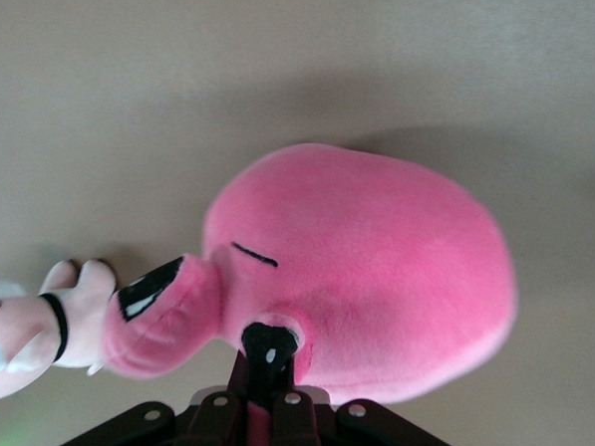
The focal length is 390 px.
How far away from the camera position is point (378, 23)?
279 millimetres

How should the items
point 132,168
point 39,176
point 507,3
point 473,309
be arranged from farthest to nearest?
point 39,176 → point 132,168 → point 507,3 → point 473,309

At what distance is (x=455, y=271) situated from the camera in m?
0.192

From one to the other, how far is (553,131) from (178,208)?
1.062ft

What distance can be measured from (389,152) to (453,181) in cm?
5.5

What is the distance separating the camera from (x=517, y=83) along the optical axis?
26.9cm

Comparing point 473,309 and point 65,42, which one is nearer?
point 473,309

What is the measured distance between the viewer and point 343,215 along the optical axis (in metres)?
0.194

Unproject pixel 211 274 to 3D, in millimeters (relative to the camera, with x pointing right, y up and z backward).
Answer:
(-39, -23, -175)

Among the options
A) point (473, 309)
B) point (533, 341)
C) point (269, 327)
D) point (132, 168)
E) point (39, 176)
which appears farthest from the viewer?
point (39, 176)

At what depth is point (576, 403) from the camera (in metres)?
0.346

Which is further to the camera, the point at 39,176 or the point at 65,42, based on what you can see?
the point at 39,176

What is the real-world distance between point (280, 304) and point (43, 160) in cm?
37.9

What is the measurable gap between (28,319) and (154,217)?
0.145m

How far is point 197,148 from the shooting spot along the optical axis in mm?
354

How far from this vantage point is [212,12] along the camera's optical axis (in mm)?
307

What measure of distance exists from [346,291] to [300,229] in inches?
1.43

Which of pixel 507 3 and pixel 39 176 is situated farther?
pixel 39 176

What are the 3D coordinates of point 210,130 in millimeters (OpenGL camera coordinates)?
(-78, 82, -345)

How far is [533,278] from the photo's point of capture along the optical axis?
0.316 m

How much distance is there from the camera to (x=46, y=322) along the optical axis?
356 millimetres

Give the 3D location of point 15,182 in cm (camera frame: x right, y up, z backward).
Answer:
(-32.2, 4.6, -43.2)

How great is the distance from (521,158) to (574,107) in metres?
0.045
